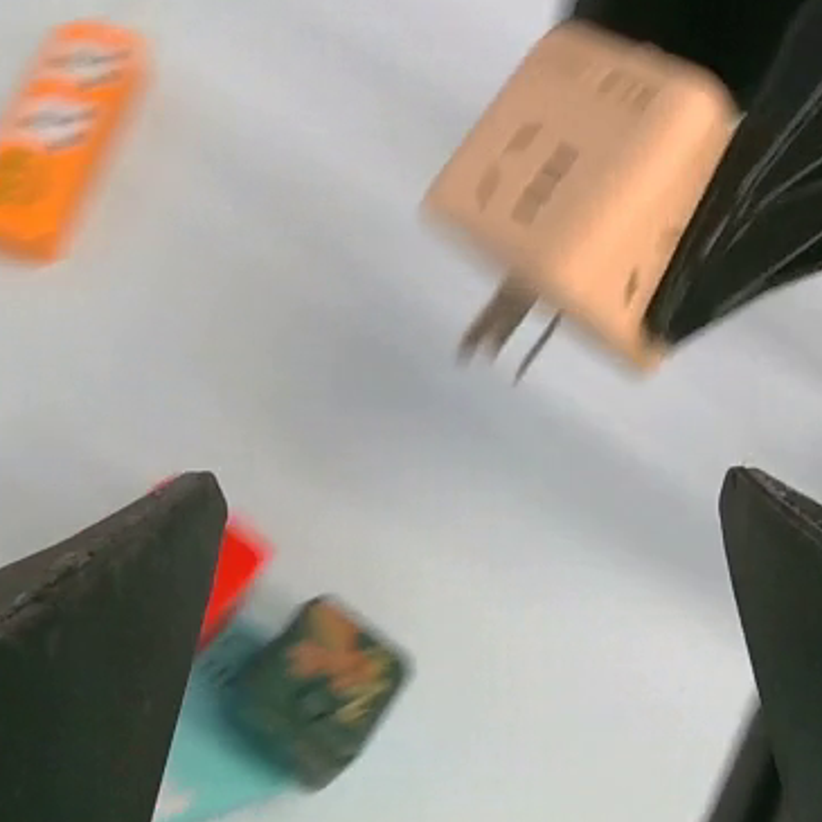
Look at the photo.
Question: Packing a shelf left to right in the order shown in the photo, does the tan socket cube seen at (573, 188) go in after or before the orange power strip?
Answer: After

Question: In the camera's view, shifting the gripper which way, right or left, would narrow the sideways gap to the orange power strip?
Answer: Left

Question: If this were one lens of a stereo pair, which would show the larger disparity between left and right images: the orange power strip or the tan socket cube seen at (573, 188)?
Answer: The tan socket cube

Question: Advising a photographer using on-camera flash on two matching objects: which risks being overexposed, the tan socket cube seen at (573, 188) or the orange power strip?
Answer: The tan socket cube

